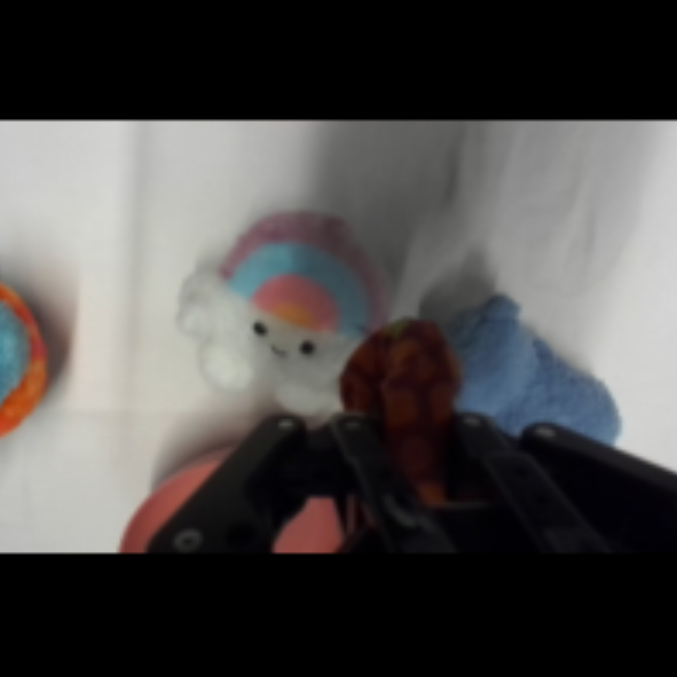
How far does the surface at (x=675, y=283) lie from the point of view of this shot? about 0.302 meters
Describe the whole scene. A black gripper reaches in from the bottom over a white surface, with a reddish-brown patterned item at its jaws. Around it are a rainbow plush with a smiling cloud face, a blue fuzzy item on the right, and a pink rounded object at the bottom. Part of a round orange and blue object shows at the left edge.
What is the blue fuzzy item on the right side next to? It is next to the reddish-brown patterned item at the gripper.
How far off is the plush toy at (x=286, y=314) from whoever took this picture? about 0.241 meters
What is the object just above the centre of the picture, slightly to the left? A rainbow plush toy
